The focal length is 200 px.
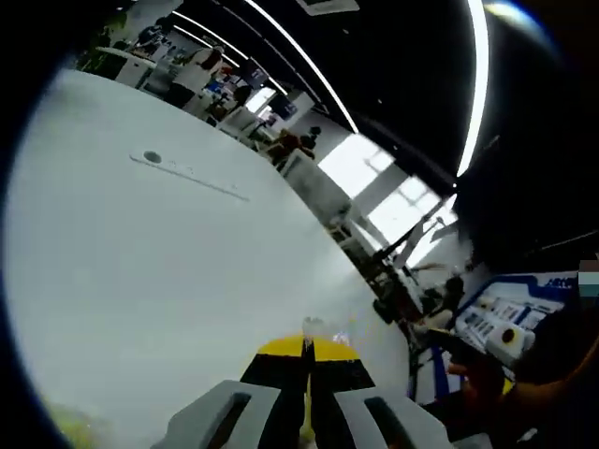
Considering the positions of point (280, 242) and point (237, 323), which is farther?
point (280, 242)

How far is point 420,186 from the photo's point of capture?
405.3cm

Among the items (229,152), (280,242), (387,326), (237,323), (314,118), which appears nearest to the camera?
(237,323)

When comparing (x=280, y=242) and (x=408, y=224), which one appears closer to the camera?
(x=280, y=242)

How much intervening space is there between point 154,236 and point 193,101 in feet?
9.050

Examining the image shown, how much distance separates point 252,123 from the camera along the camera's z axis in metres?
2.204

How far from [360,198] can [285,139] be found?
2.675m

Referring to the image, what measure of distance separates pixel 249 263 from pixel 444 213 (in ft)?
13.893

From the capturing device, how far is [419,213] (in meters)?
4.027

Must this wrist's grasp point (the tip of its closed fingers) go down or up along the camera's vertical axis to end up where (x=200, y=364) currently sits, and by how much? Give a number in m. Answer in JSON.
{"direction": "down", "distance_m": 0.049}

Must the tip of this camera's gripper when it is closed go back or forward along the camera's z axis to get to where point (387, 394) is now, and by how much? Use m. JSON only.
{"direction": "back", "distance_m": 0.074}

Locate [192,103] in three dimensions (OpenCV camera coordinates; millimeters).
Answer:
(-1529, -1836, 1736)

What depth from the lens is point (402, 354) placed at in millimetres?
471

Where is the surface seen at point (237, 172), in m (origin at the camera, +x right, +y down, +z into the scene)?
(-0.210, -0.208, 0.520)

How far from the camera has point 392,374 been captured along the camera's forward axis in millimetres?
339

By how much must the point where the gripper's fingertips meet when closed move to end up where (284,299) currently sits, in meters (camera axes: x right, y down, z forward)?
(-0.034, 0.032, 0.161)

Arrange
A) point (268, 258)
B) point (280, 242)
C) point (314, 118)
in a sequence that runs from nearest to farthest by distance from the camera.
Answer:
point (268, 258) < point (280, 242) < point (314, 118)

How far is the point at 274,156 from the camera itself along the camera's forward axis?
2.719 m

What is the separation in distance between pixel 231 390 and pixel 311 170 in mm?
1061

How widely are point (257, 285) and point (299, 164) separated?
93.3 cm

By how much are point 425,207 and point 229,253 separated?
15.471 ft

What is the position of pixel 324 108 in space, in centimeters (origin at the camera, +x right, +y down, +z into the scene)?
(44.4, -417.2, 505.5)

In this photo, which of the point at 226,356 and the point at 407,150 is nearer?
the point at 226,356

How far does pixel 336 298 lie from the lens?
42.2cm

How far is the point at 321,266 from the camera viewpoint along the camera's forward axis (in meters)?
0.498

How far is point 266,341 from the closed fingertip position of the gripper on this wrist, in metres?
0.105

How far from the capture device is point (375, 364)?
32.7cm
